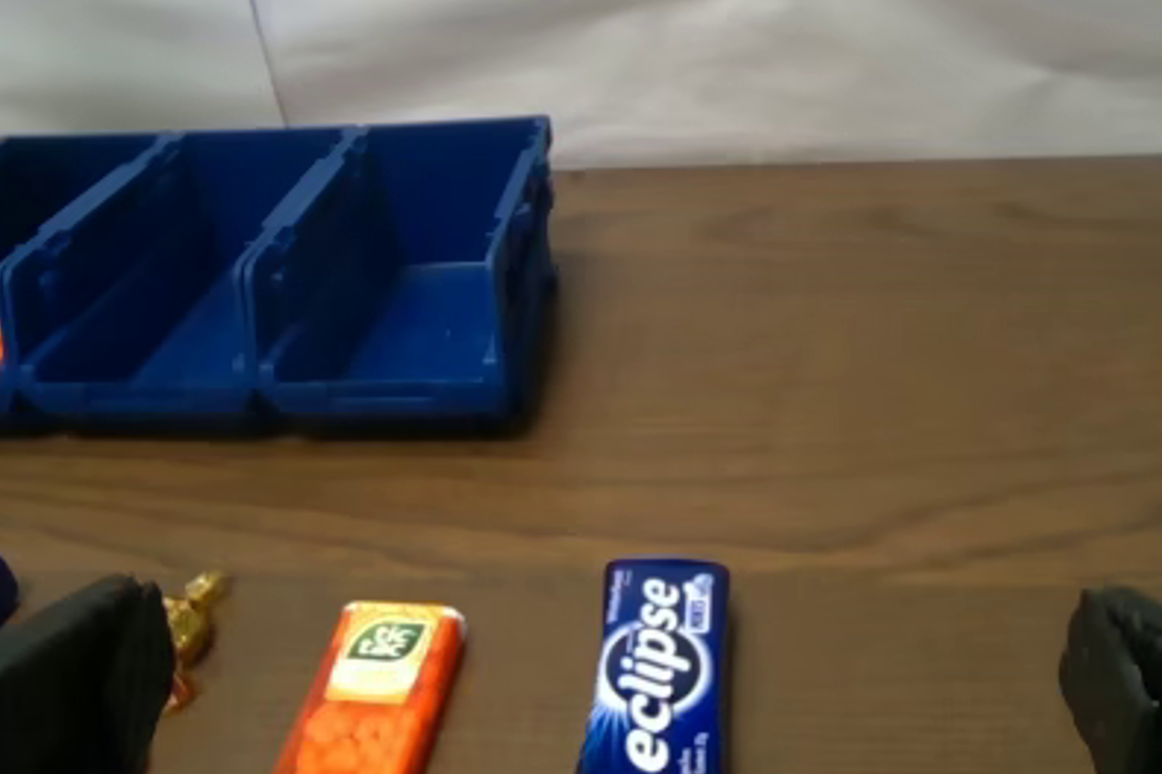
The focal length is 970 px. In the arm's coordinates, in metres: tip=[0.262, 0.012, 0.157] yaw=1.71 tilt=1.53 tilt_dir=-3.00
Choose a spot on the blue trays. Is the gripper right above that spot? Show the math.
Blue trays: pixel (133, 342)
Spot straight below the gripper: below the image
Offset right in the image ≈ -0.242 m
Offset up in the image ≈ 0.291 m
Image right, in the arm's axes = (cos(yaw), sin(yaw)) = (cos(1.71), sin(1.71)) = (-0.139, 0.990)
Image up, in the arm's axes = (-sin(yaw), cos(yaw)) = (-0.990, -0.139)
Move = offset right * image right + offset up * image up = -0.242 * (-0.139, 0.990) + 0.291 * (-0.990, -0.139) = (-0.254, -0.280) m
Target = tip + move = (0.262, 0.012) + (-0.254, -0.280) = (0.008, -0.268) m
Distance to move = sqrt((-0.254)^2 + (-0.280)^2) = 0.378 m
Lined up (within 0.02 m)? 0.378 >= 0.02, so no
